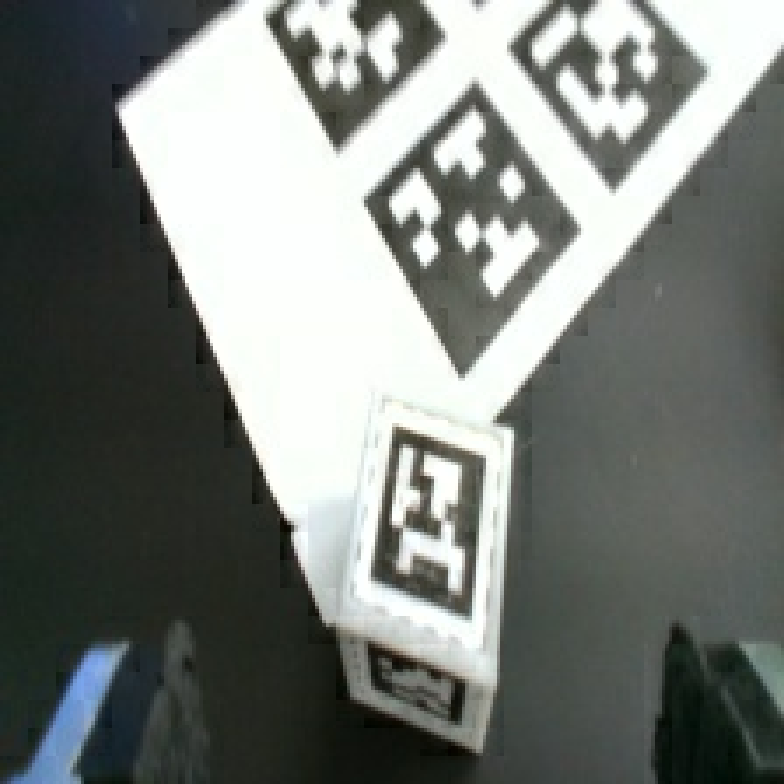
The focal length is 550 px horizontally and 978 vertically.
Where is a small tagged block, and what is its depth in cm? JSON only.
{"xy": [418, 624], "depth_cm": 10.4}
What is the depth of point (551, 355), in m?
0.155
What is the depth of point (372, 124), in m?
0.184
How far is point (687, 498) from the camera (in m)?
0.141
